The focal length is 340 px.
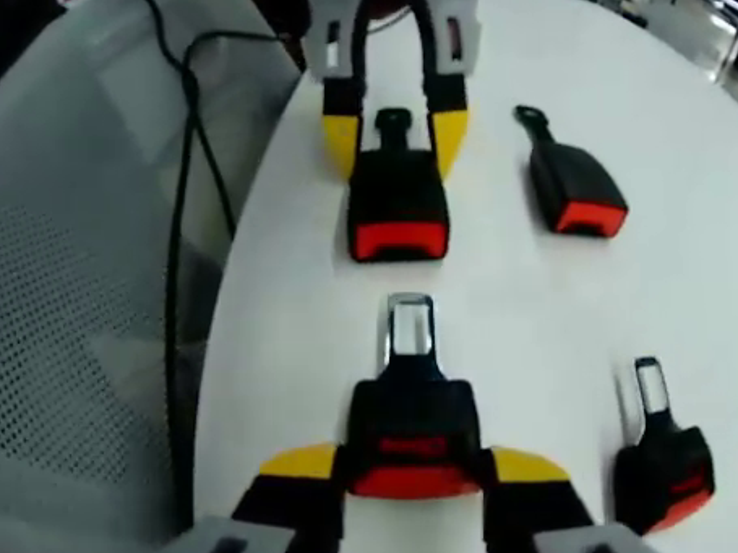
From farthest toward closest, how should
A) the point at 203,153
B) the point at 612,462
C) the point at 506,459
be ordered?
the point at 203,153
the point at 612,462
the point at 506,459

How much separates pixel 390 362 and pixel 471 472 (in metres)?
0.06

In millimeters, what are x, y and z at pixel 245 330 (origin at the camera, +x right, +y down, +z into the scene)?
(-61, 25, 159)

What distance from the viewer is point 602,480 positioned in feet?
0.35

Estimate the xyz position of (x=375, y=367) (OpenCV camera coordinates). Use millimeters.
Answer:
(3, 39, 145)

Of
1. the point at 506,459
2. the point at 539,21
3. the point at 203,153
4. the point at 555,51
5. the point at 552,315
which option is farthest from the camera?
the point at 539,21

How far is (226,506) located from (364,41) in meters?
0.24

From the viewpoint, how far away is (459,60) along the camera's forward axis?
15.3 centimetres

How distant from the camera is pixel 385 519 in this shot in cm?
10.9

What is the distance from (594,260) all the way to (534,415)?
10.3cm

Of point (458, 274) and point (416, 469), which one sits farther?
point (458, 274)

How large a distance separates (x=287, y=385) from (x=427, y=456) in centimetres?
6.9

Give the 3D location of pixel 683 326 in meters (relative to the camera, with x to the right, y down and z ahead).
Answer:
(0.189, 0.027, 0.141)

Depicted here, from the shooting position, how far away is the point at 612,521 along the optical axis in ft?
0.31

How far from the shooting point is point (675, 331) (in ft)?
0.46

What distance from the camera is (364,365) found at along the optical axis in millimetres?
146

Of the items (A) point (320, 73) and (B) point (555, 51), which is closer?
(A) point (320, 73)

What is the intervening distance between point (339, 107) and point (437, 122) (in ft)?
0.18

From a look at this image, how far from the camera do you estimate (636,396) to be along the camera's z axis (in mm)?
124

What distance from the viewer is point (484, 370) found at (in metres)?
0.14

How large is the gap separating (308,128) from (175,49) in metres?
0.13

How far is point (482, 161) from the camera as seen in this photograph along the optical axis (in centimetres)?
21.9
